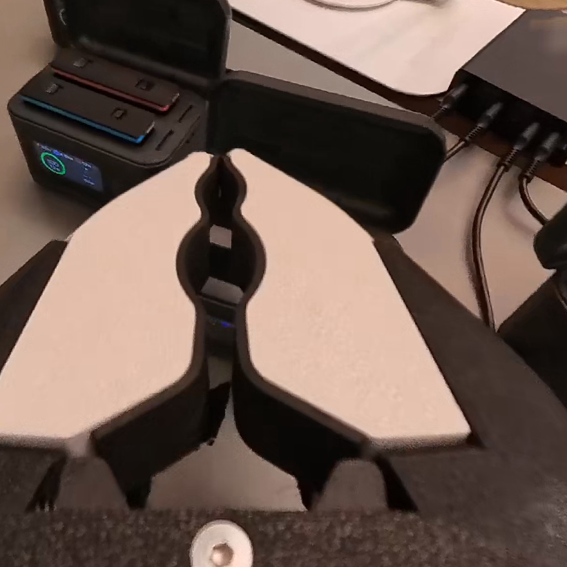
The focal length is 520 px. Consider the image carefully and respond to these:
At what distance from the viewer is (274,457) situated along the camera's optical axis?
0.080m

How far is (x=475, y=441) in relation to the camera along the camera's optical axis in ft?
0.235

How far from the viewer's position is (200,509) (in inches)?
7.10

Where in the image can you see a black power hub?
(547,82)

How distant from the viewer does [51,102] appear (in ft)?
0.607

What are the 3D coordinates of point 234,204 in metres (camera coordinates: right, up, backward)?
(-0.012, 0.019, -0.117)

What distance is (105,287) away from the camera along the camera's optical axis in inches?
3.30

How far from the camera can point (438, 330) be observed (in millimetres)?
84

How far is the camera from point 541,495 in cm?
6.7

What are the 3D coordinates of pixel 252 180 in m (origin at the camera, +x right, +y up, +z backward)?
(-0.008, 0.023, -0.111)

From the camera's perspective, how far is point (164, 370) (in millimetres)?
74
